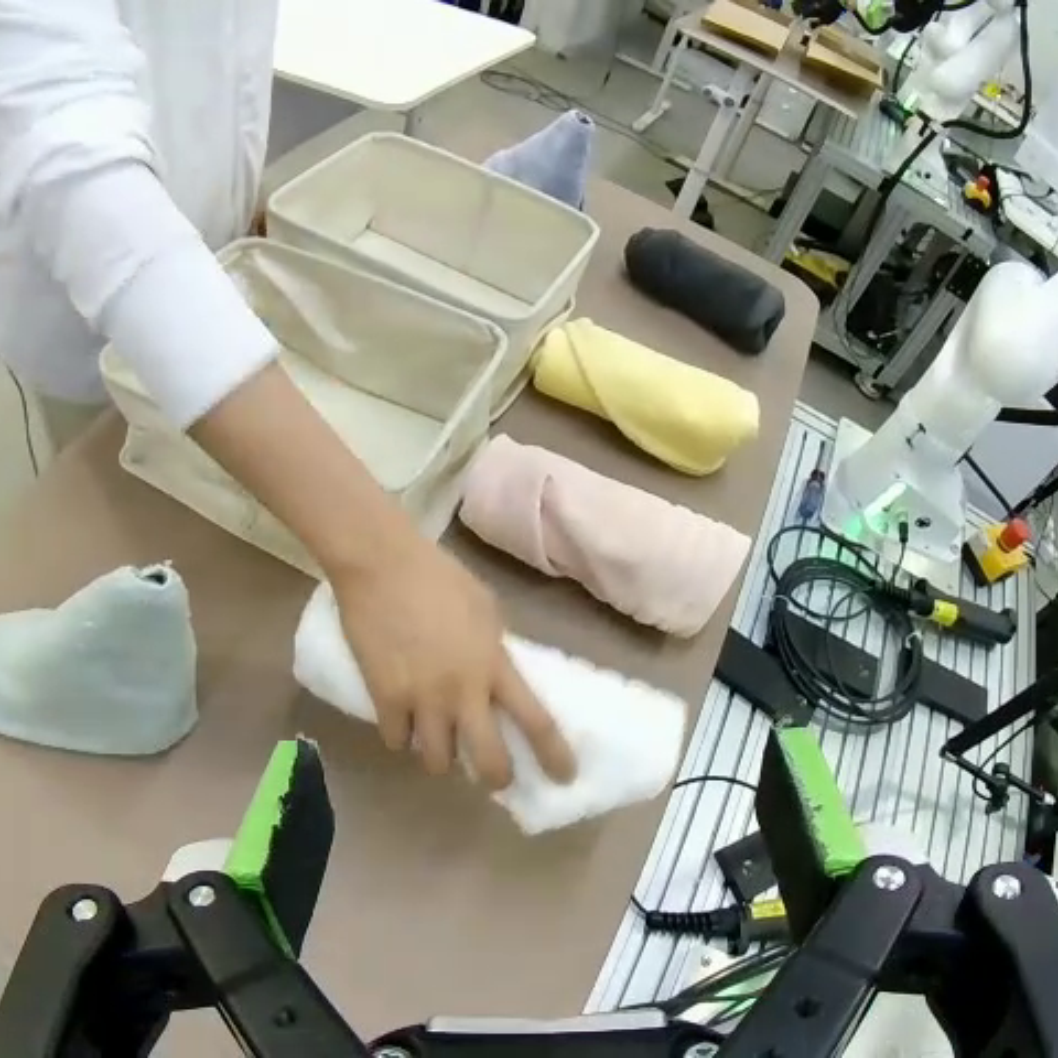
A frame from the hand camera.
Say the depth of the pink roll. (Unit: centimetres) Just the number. 63.7
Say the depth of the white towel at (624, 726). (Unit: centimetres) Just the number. 48.2
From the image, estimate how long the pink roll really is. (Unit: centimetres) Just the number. 23.4
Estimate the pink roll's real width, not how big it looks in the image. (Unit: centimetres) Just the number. 8.8
